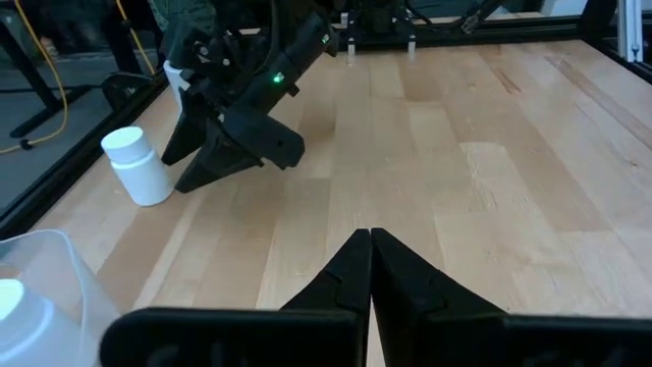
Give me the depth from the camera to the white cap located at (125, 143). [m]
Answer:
That's 0.287 metres.
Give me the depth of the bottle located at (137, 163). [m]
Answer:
That's 0.297 metres.
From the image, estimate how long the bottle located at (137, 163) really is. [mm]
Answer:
About 76 millimetres.
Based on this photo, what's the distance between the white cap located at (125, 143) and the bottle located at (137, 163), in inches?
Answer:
Close to 0.8 inches.
